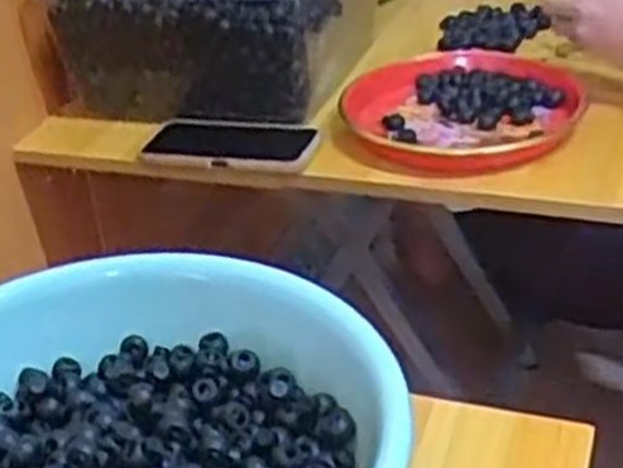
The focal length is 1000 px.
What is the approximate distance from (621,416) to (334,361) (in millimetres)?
892

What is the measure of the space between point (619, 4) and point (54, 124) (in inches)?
21.33

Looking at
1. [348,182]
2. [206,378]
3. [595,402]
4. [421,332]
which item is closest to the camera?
[206,378]

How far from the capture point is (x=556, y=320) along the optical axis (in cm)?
132.8

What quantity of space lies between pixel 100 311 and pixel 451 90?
0.481 m

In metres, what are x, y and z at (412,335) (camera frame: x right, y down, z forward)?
(0.117, 0.119, 1.170)

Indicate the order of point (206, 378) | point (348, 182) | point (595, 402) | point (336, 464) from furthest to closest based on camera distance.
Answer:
1. point (595, 402)
2. point (348, 182)
3. point (206, 378)
4. point (336, 464)

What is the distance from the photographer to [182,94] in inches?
37.73

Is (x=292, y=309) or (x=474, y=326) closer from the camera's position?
(x=292, y=309)

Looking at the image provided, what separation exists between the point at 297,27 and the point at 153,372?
0.412 m

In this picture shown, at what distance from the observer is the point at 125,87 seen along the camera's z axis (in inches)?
38.21

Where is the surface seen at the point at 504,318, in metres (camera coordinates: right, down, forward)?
(0.252, 0.111, 1.331)

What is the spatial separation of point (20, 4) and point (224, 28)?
0.694 feet

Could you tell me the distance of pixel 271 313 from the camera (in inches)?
23.26

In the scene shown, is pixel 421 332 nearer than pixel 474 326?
Yes

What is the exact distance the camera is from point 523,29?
1084 mm

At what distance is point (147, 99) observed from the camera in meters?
0.973

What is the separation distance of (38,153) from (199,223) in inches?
17.63

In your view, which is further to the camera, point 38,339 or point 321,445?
point 38,339

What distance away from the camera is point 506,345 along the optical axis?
135.6 cm

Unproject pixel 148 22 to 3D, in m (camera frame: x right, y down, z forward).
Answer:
(-0.149, -0.192, 0.907)

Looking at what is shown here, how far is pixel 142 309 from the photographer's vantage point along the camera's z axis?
611 mm

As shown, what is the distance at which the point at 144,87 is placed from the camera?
965 mm
